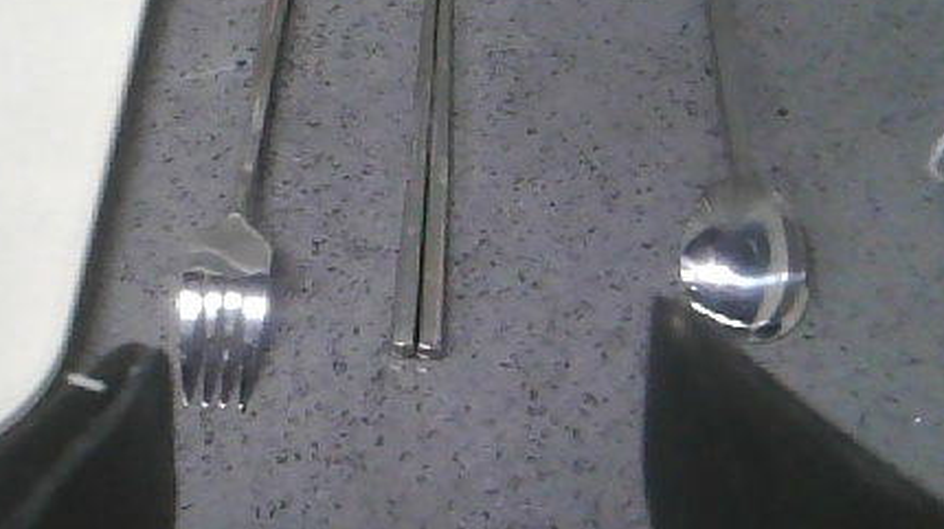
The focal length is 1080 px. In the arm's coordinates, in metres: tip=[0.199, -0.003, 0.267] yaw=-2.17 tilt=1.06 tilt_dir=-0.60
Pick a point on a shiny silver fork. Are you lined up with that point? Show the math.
Shiny silver fork: at (238, 198)
Spot straight below the gripper: below the picture
Error right in the picture ≈ -0.054 m
Error up in the picture ≈ 0.143 m
Picture right, in the arm's axes = (cos(yaw), sin(yaw)) = (cos(-2.17), sin(-2.17)) = (-0.564, -0.826)
Picture up, in the arm's axes = (-sin(yaw), cos(yaw)) = (0.826, -0.564)
Move = error right × picture right + error up × picture up = -0.054 × (-0.564, -0.826) + 0.143 × (0.826, -0.564) = (0.149, -0.036) m
Target = tip + move = (0.199, -0.003) + (0.149, -0.036) = (0.348, -0.039) m
Length of the move = √(0.149² + (-0.036)²) = 0.153 m
Lined up (within 0.02 m)? 0.153 ≥ 0.02, so no
